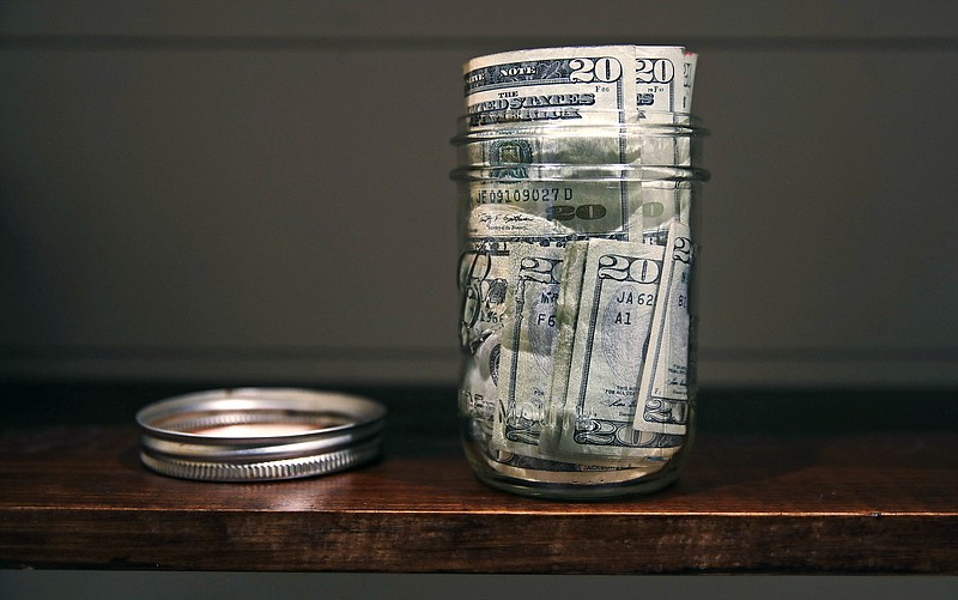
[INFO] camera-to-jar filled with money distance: 51 centimeters
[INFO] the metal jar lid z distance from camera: 60 centimeters
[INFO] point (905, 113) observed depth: 75 centimeters
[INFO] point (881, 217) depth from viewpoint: 75 centimeters
